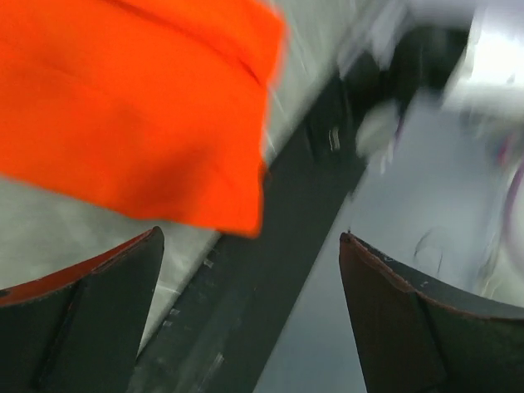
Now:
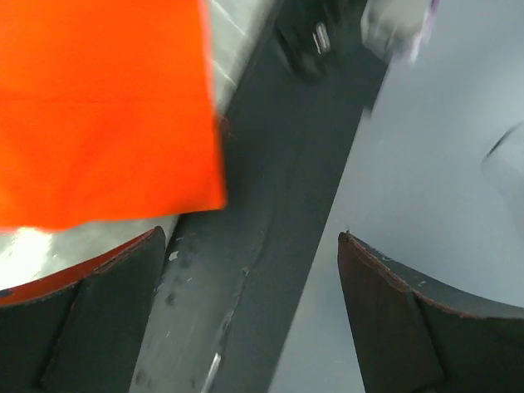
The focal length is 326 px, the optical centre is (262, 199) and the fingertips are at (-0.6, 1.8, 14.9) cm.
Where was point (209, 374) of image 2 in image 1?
[210, 370]
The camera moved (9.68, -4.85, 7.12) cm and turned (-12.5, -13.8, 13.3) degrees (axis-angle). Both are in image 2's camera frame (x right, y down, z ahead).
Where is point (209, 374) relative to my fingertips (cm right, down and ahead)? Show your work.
In image 1: (210, 370)
Lens distortion: small
With the camera's turn undone = (210, 370) rotated by (12.5, 13.8, -13.3) degrees = (319, 286)
Disparity in x = 319 − 209 = 110 px
Pixels from centre = 319 − 262 = 57 px
Depth = (focal length × move right − pixels from centre × move ahead) ÷ disparity = (326 × 9.68 − 57 × 7.12) ÷ 110 = (3155.68 − 405.84) ÷ 110 = 2749.84 ÷ 110 = 25.0 cm
Right of the camera = (x − centre x) × depth ÷ focal length = (209 − 262) × 25.0 ÷ 326 = -4.1 cm
Down from the camera = (y − centre y) × depth ÷ focal length = (374 − 199) × 25.0 ÷ 326 = 13.4 cm
Offset = (right, down, depth) − fingertips = (-4.1, 13.4, 25.0) − (-0.6, 1.8, 14.9) = (-3.5, 11.6, 10.1) cm
Between the fingers? no
